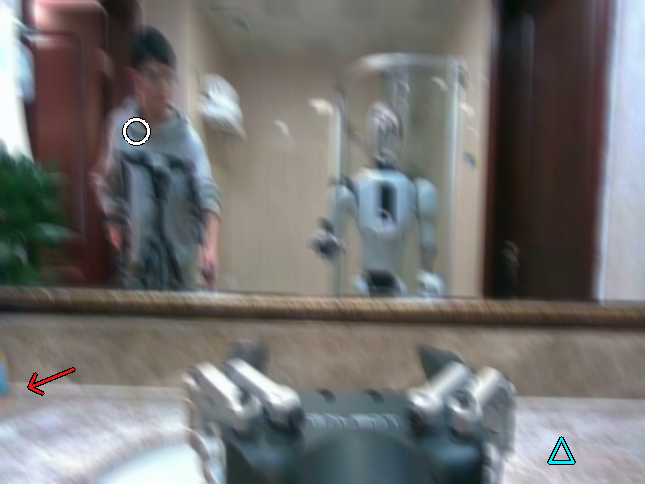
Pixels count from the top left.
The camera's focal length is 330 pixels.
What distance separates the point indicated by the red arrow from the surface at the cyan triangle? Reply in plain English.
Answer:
They're about 53.9 cm apart.
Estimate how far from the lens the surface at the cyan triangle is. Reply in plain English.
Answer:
Close to 29.6 cm.
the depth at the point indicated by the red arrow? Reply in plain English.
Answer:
Roughly 35.4 cm from the viewpoint.
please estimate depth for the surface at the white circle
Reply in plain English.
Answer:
Its depth is about 71.4 cm.
